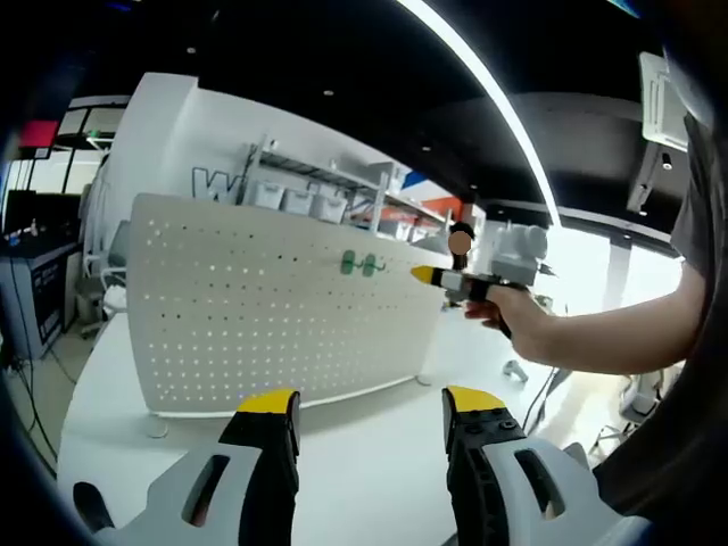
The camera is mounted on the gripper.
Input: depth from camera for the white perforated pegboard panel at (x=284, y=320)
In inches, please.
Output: 15.3in or so.
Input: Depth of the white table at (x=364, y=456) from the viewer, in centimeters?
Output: Around 34.4cm.
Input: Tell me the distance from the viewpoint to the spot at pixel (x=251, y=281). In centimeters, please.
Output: 33.7cm.
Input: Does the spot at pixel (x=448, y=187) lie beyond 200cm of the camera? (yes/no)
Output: Yes
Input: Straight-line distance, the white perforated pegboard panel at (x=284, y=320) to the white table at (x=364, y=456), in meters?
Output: That's roughly 0.284m.
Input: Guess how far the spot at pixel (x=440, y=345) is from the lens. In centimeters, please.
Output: Approximately 101.5cm.
